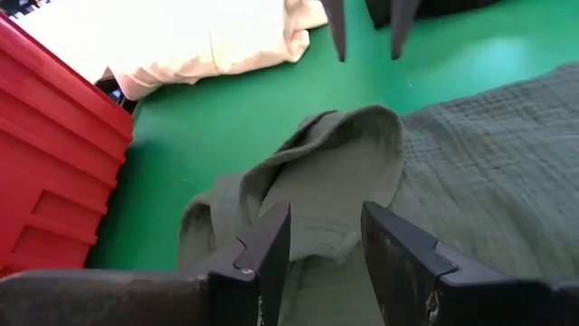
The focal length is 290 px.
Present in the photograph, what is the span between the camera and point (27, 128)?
0.816 feet

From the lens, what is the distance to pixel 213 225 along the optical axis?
214 millimetres

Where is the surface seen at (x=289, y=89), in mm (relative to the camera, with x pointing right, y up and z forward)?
(-2, 88, 337)

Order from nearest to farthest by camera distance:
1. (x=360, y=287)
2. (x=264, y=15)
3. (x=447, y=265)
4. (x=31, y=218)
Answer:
(x=447, y=265)
(x=360, y=287)
(x=31, y=218)
(x=264, y=15)

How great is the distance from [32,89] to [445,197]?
0.344 m

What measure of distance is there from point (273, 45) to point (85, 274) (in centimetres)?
34.0

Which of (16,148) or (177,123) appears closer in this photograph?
(16,148)

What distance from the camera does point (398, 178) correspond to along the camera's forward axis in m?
0.196

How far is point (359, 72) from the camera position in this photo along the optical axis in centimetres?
30.9

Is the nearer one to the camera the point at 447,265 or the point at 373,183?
the point at 447,265

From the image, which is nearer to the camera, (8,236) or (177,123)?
(8,236)

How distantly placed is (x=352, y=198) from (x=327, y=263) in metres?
0.045

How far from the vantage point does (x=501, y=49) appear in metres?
0.260

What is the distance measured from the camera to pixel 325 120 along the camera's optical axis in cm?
21.7

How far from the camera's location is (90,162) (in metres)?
0.301

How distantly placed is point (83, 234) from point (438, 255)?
1.035ft

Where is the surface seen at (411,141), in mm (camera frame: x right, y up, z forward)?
(89, 18, 219)

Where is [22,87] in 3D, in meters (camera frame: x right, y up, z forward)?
(-0.232, 0.067, 0.249)

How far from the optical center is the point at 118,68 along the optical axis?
402 millimetres

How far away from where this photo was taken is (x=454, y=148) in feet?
0.651

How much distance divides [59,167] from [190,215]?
0.133 m

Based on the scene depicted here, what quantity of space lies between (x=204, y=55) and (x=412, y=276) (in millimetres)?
360

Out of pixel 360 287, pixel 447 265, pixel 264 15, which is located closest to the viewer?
pixel 447 265
